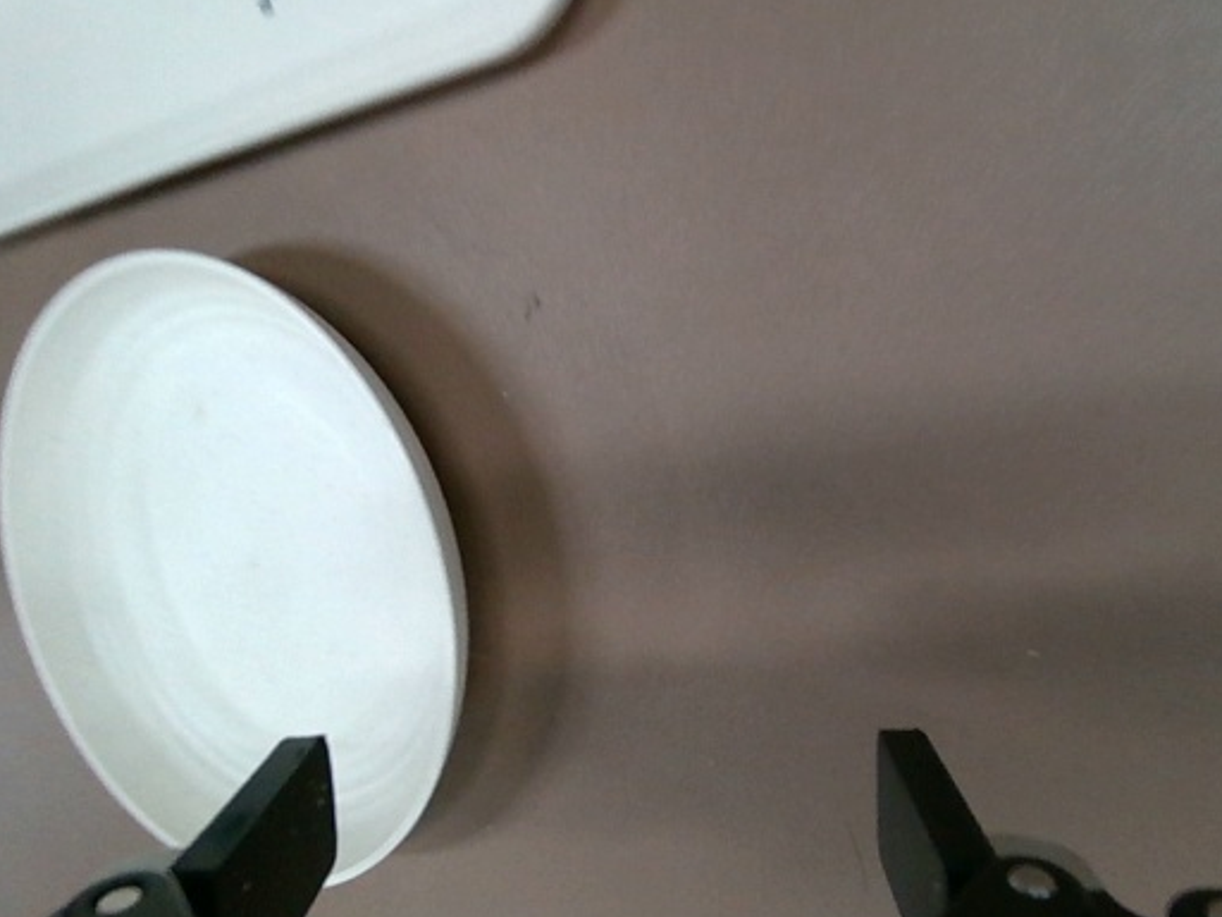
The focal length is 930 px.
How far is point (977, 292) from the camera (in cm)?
19.4
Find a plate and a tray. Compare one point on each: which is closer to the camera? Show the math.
Plate: at (232, 555), depth: about 30.4 cm
Tray: at (208, 5), depth: about 27.4 cm
Depths: 27.4 < 30.4
Closer: tray
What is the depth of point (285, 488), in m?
0.288
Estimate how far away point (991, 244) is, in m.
0.191
